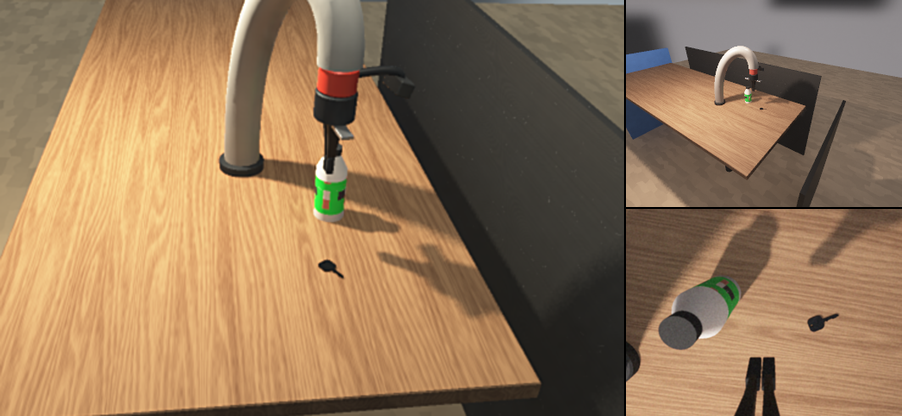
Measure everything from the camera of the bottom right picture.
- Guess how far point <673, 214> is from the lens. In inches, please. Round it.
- Somewhere near 9 in.
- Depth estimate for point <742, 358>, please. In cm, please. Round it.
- Roughly 31 cm.
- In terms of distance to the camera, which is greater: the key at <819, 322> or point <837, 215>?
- Looks like the key at <819, 322>.
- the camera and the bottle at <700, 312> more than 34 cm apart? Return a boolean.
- false
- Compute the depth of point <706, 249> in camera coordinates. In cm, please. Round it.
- Approximately 25 cm.
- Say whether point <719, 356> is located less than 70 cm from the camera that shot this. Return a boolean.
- true
